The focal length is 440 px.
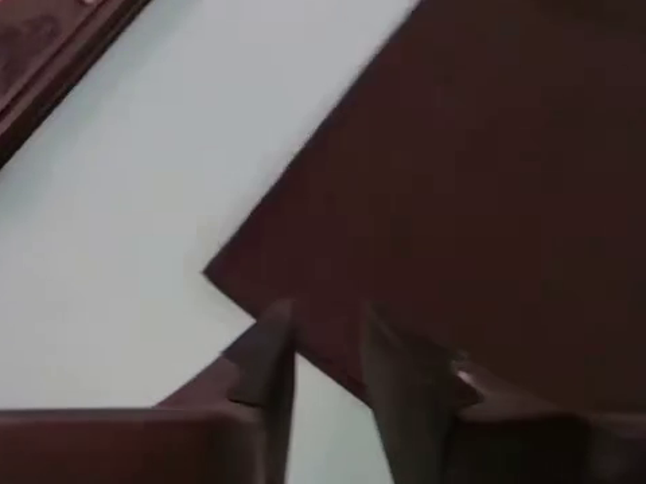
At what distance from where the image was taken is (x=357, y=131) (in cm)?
26.8

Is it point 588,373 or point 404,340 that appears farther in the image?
point 588,373

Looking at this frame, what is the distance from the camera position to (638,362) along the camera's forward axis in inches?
8.52

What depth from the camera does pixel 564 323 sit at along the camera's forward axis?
224 millimetres

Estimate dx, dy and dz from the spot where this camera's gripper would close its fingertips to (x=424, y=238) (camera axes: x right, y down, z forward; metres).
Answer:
(0.054, -0.022, 0.134)

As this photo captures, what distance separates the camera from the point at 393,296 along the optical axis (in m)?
0.236

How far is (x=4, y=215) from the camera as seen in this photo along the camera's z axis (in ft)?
0.865

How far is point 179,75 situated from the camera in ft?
0.953

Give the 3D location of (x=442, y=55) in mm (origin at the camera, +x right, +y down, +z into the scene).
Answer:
(74, -117, 279)

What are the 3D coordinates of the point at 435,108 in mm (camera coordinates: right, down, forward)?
(67, -80, 268)

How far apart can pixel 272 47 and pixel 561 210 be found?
8.03 inches

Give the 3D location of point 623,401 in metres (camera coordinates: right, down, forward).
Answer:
(0.139, 0.074, 0.212)

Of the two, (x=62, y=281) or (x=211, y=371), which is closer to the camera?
(x=211, y=371)

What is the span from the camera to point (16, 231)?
261 mm

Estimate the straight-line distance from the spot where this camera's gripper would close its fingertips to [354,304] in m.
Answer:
0.128

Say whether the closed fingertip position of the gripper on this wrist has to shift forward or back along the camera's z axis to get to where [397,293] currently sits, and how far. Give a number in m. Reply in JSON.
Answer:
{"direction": "forward", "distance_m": 0.126}

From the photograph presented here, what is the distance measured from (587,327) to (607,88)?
138 mm

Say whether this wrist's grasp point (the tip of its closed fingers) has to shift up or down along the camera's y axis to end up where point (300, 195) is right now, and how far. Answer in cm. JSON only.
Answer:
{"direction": "up", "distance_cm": 4.7}

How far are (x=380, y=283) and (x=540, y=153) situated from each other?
11.5 centimetres

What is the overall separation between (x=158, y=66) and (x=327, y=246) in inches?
6.97

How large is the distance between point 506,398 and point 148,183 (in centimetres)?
25.5

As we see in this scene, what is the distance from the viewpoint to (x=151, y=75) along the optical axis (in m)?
0.291

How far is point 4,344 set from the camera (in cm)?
24.2

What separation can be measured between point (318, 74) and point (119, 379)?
0.223 m

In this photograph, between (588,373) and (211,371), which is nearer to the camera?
(211,371)
